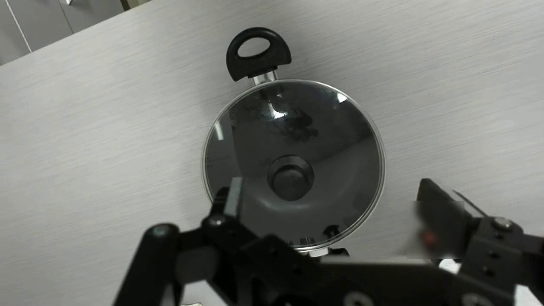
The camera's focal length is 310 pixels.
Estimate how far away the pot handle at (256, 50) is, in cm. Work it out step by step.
Physical size ≈ 8.0 cm
Edge pixels: (226, 61), (285, 41)
Apparent size = sqrt((285 - 226)^2 + (61 - 41)^2) = 62 px
Depth = focal length * physical size / apparent size = 310 * 8.0 / 62 = 40.0 cm
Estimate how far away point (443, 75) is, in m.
0.479
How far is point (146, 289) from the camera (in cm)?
8.3
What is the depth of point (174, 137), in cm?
55.7
